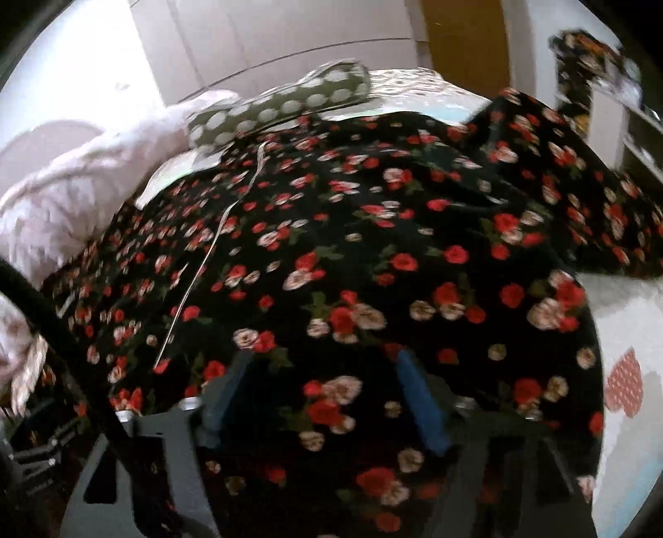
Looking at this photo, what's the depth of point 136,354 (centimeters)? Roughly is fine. 14 centimeters from the camera.
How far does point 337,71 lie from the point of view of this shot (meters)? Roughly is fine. The camera is 0.39 meters from point 337,71.
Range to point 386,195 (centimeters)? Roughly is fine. About 18 centimeters from the camera.
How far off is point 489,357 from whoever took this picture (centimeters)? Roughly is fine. Around 9 centimeters.
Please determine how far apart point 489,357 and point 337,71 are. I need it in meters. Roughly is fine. Straight line: 0.56 meters.
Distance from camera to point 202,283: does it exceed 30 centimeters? No
